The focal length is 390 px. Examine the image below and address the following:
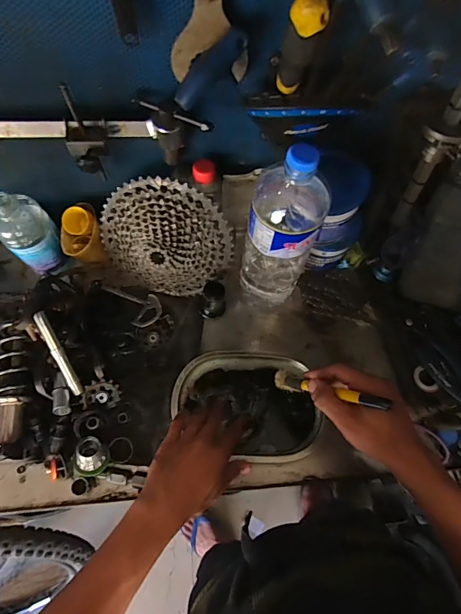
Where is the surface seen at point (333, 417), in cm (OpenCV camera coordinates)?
(11.4, 12.3, 43.5)

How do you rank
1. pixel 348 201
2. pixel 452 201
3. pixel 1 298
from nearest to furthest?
pixel 452 201 → pixel 348 201 → pixel 1 298

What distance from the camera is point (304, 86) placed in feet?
1.261

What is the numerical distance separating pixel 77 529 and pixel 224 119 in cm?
133.0

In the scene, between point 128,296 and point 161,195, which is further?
point 128,296

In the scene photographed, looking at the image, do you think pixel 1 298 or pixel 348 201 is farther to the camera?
pixel 1 298

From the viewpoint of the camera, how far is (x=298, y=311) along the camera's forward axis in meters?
0.648

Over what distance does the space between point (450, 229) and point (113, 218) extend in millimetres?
460

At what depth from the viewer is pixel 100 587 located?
367mm

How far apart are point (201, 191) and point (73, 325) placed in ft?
0.885

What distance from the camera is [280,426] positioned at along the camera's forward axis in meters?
0.704

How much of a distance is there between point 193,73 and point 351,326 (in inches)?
17.18

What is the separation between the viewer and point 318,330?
640mm

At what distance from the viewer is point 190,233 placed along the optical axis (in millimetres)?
548

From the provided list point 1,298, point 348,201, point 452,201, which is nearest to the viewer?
point 452,201

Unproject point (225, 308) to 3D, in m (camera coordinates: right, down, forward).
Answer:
(-0.008, 0.002, 0.642)

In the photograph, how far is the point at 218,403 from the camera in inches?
22.37

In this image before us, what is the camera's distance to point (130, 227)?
21.95 inches

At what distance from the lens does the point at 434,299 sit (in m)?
0.582

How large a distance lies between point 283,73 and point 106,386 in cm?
44.9

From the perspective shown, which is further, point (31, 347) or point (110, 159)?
point (31, 347)

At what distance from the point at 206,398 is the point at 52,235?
13.24 inches

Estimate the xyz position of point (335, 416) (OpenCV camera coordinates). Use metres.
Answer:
(0.117, 0.122, 0.433)
